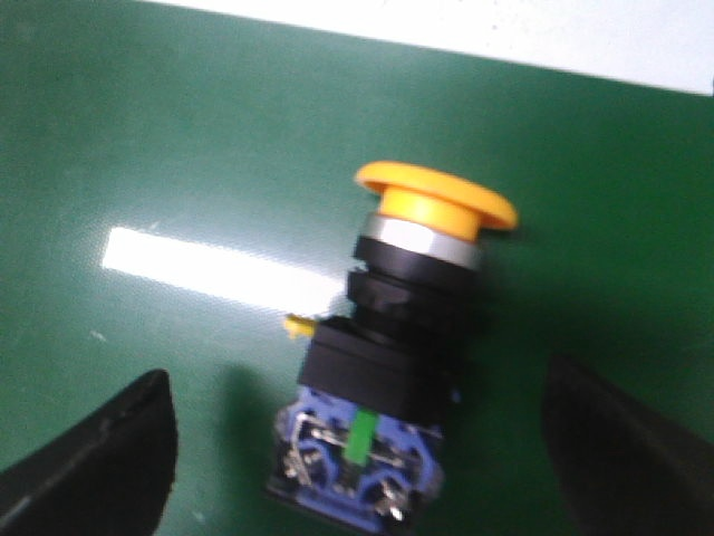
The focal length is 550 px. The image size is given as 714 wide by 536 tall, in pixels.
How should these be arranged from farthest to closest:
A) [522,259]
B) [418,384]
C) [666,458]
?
1. [522,259]
2. [418,384]
3. [666,458]

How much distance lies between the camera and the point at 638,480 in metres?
0.082

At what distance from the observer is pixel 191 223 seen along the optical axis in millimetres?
155

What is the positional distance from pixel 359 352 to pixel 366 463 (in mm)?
25

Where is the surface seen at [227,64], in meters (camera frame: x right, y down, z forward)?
(-0.037, -0.055, 0.160)

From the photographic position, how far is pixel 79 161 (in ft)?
0.525

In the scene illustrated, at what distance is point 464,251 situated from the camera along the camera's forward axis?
11.7 centimetres

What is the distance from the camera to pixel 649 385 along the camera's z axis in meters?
0.140

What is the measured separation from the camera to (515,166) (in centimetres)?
14.9

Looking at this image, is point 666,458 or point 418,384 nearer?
point 666,458

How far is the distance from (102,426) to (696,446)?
9.0 cm

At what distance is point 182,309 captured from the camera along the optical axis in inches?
6.00

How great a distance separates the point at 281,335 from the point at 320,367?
0.038 m

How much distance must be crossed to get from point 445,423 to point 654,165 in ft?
0.287

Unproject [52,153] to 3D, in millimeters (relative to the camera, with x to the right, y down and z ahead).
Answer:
(-87, -29, 161)

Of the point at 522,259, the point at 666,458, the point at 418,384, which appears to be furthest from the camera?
the point at 522,259

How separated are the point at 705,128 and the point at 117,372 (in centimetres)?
17.1

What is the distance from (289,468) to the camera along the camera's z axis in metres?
0.120

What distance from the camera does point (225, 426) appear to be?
0.485ft

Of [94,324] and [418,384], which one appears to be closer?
[418,384]

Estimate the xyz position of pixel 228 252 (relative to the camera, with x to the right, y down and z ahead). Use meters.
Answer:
(-0.035, -0.001, 0.153)

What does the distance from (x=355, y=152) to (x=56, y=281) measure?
9.2 centimetres

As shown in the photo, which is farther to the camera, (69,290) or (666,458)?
(69,290)
